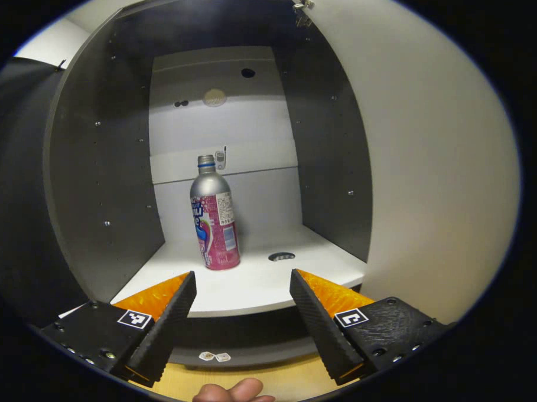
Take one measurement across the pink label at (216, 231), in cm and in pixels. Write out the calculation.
Real span ≈ 5.7 cm
Edge pixels: (197, 234), (235, 229)
Span in the image = √((235 − 197)² + (234 − 229)²) = 38 px
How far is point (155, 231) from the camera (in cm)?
37.7
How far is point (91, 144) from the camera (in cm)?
18.1
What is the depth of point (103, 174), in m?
0.214
